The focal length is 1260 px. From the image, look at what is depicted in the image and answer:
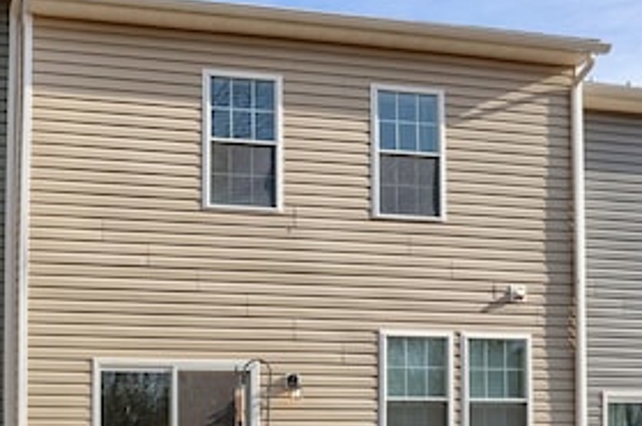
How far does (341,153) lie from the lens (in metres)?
13.3

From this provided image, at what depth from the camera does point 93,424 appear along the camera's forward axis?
39.6 ft

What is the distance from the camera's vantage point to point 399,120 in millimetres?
13610

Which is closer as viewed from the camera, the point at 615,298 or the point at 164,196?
the point at 164,196

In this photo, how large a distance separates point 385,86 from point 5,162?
4015mm

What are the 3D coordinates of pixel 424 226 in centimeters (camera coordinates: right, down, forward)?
(111, 15, 1350)

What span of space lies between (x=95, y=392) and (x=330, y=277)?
8.81 feet

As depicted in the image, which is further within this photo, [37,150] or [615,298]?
[615,298]

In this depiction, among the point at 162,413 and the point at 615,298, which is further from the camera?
the point at 615,298

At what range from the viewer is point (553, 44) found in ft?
45.4

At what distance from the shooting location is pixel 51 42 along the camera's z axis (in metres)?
12.6

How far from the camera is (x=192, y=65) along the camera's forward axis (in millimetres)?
12953

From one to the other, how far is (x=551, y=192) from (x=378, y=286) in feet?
7.67

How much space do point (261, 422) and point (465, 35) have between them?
15.2 ft

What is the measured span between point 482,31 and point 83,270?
192 inches

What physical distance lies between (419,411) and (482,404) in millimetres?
715

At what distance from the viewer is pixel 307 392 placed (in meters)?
12.8

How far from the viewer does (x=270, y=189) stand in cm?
1307

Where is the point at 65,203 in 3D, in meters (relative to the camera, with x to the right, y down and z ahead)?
(-2.48, -0.08, 12.37)

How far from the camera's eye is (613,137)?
15427 millimetres

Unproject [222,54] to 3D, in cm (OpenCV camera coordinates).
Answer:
(-101, -162, 1308)
